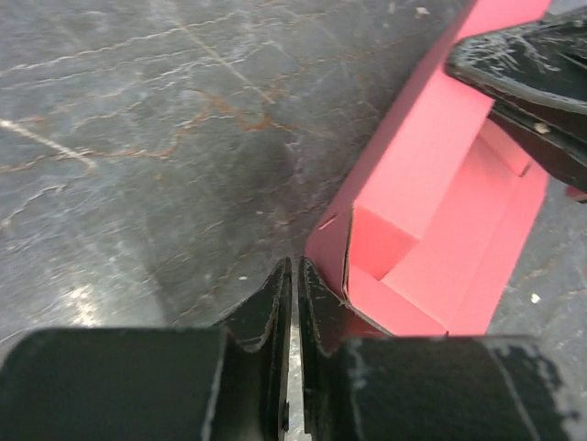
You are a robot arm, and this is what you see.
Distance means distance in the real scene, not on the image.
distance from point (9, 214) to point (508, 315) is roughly 27.5 cm
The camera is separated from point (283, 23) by 19.0 cm.
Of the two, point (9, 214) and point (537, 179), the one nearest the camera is point (9, 214).
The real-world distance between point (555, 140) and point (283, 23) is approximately 14.0 cm.
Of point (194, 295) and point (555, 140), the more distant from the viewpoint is point (194, 295).
